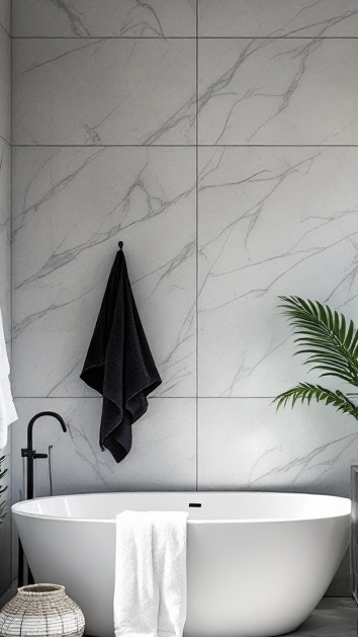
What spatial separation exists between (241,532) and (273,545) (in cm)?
15

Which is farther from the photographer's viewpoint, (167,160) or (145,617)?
(167,160)

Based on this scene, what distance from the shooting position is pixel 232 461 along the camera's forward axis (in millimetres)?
4957

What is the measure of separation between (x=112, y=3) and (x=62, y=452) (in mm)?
2210

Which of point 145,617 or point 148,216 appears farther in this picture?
point 148,216

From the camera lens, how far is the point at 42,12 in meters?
5.12

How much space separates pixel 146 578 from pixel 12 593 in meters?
1.11

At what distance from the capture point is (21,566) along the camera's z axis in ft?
14.9

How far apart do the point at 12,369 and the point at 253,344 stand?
1.19 m

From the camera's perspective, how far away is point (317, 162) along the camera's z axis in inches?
198

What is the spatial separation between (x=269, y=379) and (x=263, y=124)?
1.25 metres

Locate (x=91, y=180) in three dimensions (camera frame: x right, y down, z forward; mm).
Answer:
(-430, -673, 5062)

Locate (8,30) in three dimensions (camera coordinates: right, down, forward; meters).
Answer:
(-0.83, -1.39, 5.08)

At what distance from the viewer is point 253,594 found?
4.07 metres

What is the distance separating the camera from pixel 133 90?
5067 mm

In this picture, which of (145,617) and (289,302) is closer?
(145,617)

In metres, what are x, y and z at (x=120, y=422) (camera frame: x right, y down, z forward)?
(-0.28, 0.50, 4.84)

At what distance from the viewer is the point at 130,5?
509cm

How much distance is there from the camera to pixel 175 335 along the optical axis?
501cm

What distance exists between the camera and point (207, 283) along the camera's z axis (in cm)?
501

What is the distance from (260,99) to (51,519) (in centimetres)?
229
